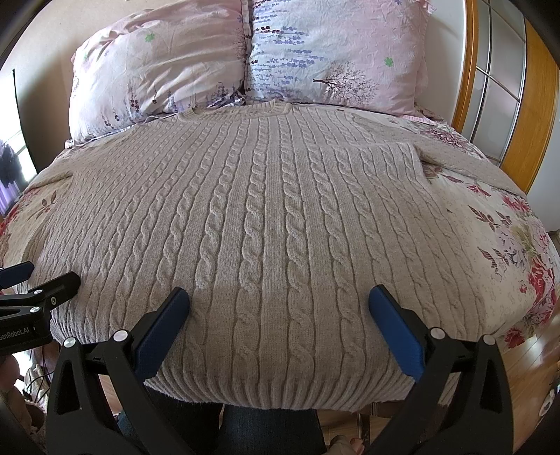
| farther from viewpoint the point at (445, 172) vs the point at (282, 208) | The point at (445, 172) |
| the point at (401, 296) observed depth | 10.6cm |
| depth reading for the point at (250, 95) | 40.7cm |
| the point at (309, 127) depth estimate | 27.9cm |
